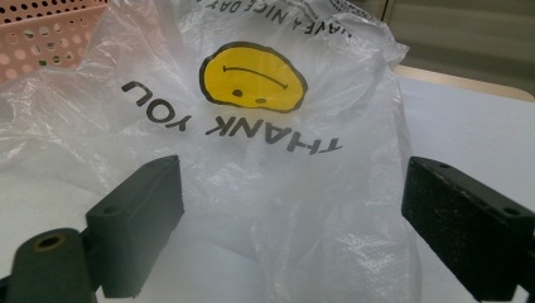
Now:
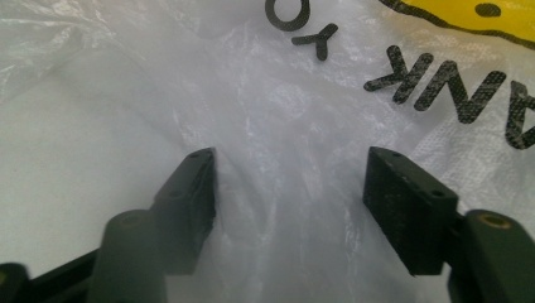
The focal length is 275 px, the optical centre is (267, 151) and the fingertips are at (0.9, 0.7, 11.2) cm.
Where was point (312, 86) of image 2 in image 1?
[177, 142]
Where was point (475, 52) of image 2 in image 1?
[252, 114]
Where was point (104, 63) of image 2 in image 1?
[48, 157]
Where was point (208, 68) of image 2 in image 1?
[118, 149]
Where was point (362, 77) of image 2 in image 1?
[204, 131]
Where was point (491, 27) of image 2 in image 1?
[259, 105]
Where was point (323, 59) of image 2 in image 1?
[183, 130]
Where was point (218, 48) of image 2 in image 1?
[121, 137]
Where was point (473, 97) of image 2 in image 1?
[252, 128]
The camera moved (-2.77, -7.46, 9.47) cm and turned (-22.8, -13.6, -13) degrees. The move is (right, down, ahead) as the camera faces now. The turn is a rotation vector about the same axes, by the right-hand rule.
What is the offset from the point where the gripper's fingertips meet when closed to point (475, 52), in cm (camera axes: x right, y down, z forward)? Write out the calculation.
In image 1: (252, 114)
Lens distortion: small
Without the rotation = (252, 114) rotated by (22.8, 13.6, 13) degrees = (345, -7)
Disparity in x = 345 - 475 = -130 px
Pixels from centre = 345 - 267 = 78 px
Depth = (focal length · move right - pixels from centre · move ahead) / disparity = (275 · (-2.77) - 78 · 9.47) / (-130) = (-761.75 - 738.66) / (-130) = -1500.41 / (-130) = 11.5 cm
Right of the camera = (x - centre x) · depth / focal length = (475 - 267) · 11.5 / 275 = 8.7 cm
Down from the camera = (y - centre y) · depth / focal length = (52 - 151) · 11.5 / 275 = -4.1 cm
Offset = (right, down, depth) - fingertips = (8.7, -4.1, 11.5) - (0.9, 0.7, 11.2) = (7.8, -4.8, 0.3) cm
Between the fingers? no
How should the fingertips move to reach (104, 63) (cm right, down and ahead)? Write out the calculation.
In image 1: (48, 157)
Lens distortion: small
Without the rotation = (48, 157) rotated by (22.8, 13.6, 13) degrees = (139, 8)
Disparity in y = 8 - 63 = -55 px
Pixels from centre = 8 - 151 = -143 px
Depth = (focal length · move down - pixels from centre · move ahead) / disparity = (275 · (-7.46) - (-143) · 9.47) / (-55) = (-2051.5 - (-1354.21)) / (-55) = -697.29 / (-55) = 12.7 cm
Right of the camera = (x - centre x) · depth / focal length = (104 - 267) · 12.7 / 275 = -7.5 cm
Down from the camera = (y - centre y) · depth / focal length = (63 - 151) · 12.7 / 275 = -4.1 cm
Offset = (right, down, depth) - fingertips = (-7.5, -4.1, 12.7) - (0.9, 0.7, 11.2) = (-8.4, -4.8, 1.5) cm
Between the fingers? no
